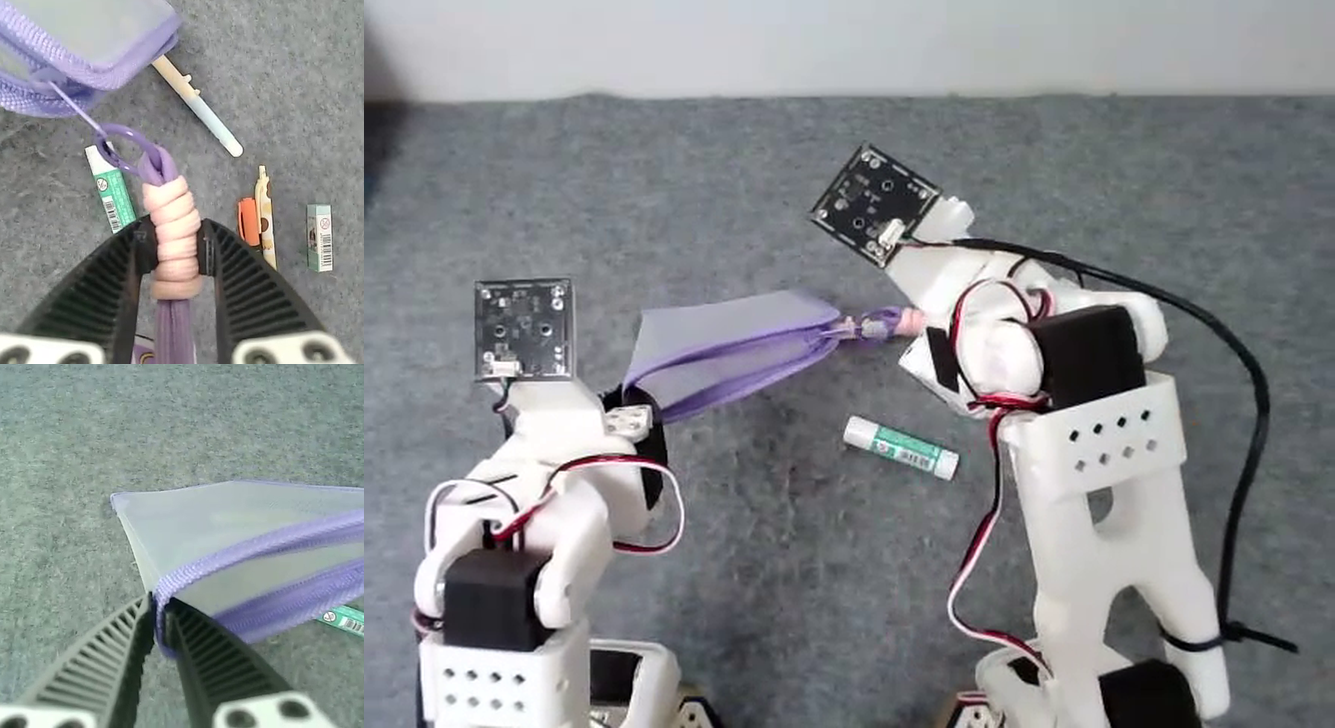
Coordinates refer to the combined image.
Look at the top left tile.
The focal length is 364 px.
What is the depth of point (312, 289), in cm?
34.2
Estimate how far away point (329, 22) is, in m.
0.36
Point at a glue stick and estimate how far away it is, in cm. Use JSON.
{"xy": [109, 190], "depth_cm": 26.2}
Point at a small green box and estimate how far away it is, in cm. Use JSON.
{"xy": [320, 235], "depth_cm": 32.8}
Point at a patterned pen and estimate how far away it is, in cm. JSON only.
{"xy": [262, 218], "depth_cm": 31.5}
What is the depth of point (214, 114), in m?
0.30
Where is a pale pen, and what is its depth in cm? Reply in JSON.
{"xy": [198, 108], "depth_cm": 29.5}
